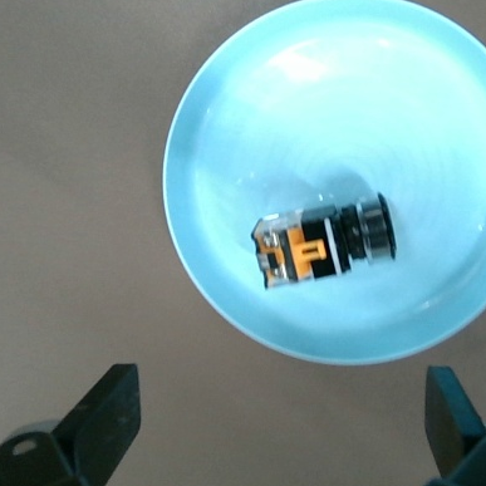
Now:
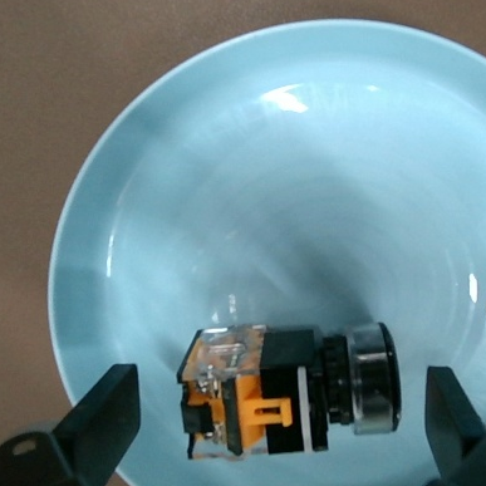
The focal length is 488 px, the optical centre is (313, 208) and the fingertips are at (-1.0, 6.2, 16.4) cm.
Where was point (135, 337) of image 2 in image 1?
[219, 230]
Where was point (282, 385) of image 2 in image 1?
[316, 232]
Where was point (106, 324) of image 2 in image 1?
[201, 224]
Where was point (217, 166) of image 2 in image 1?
[258, 107]
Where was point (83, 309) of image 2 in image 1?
[185, 215]
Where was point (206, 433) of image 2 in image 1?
[274, 271]
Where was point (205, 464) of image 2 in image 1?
[276, 290]
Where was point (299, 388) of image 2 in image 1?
[327, 233]
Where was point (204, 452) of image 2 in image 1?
[274, 283]
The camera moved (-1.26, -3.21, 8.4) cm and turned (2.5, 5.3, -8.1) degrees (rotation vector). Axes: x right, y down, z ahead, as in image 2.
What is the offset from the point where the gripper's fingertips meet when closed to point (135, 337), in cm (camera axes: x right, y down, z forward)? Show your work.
Same point in image 1: (219, 230)
Lens distortion: small
Corrected for the turn = (219, 230) rotated by (-2.5, -5.3, 8.1) degrees = (167, 235)
Parallax in y = 235 - 337 = -102 px
Pixels from centre = 235 - 208 = 27 px
Depth = (focal length * move down - pixels from centre * move ahead) / parallax = (488 * (-3.21) - 27 * 8.4) / (-102) = (-1566.48 - 226.8) / (-102) = -1793.28 / (-102) = 17.6 cm
Right of the camera = (x - centre x) * depth / focal length = (135 - 313) * 17.6 / 488 = -6.4 cm
Down from the camera = (y - centre y) * depth / focal length = (337 - 208) * 17.6 / 488 = 4.7 cm
Offset = (right, down, depth) - fingertips = (-6.4, 4.7, 17.6) - (-1.0, 6.2, 16.4) = (-5.4, -1.5, 1.2) cm
Between the fingers? no
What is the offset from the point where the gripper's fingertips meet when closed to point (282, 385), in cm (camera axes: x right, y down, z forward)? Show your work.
Same point in image 1: (316, 232)
Lens distortion: small
Corrected for the turn = (316, 232) rotated by (-2.5, -5.3, 8.1) degrees = (266, 250)
Parallax in y = 250 - 385 = -135 px
Pixels from centre = 250 - 208 = 42 px
Depth = (focal length * move down - pixels from centre * move ahead) / parallax = (488 * (-3.21) - 42 * 8.4) / (-135) = (-1566.48 - 352.8) / (-135) = -1919.28 / (-135) = 14.2 cm
Right of the camera = (x - centre x) * depth / focal length = (282 - 313) * 14.2 / 488 = -0.9 cm
Down from the camera = (y - centre y) * depth / focal length = (385 - 208) * 14.2 / 488 = 5.2 cm
Offset = (right, down, depth) - fingertips = (-0.9, 5.2, 14.2) - (-1.0, 6.2, 16.4) = (0.1, -1.0, -2.2) cm
Between the fingers? maybe
